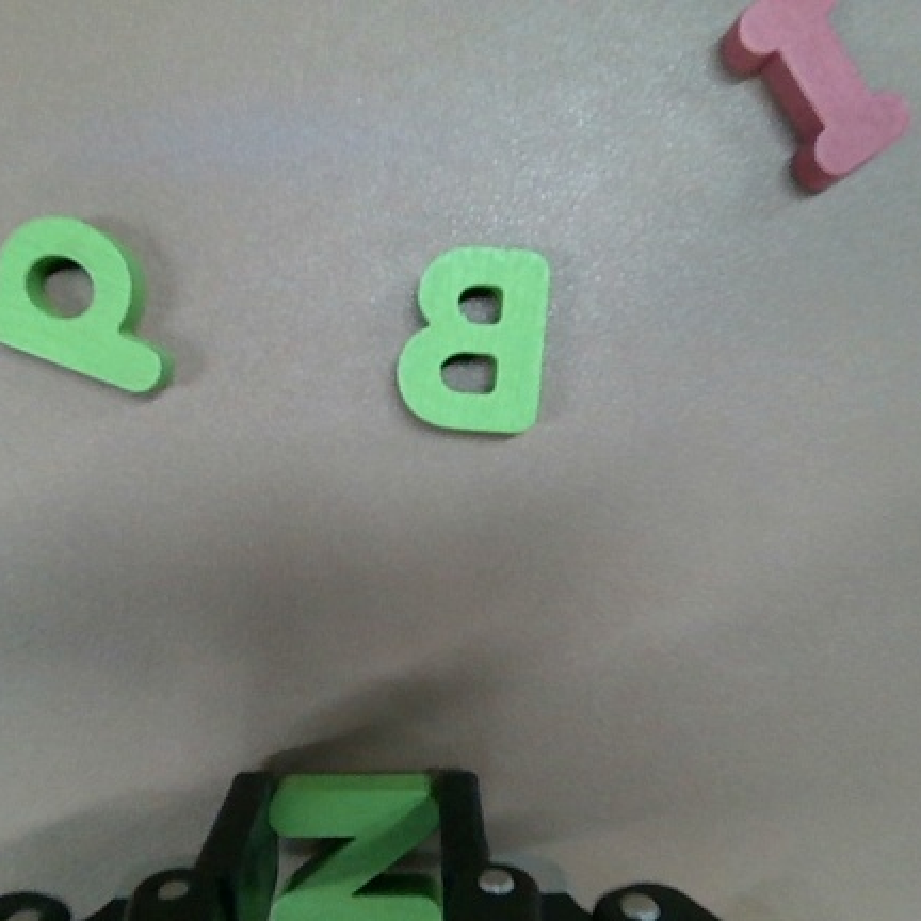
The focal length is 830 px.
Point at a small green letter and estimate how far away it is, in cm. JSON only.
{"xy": [512, 276], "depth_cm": 13.8}
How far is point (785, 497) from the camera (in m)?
0.15
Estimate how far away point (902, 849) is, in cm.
16.0
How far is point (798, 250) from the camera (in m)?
0.14
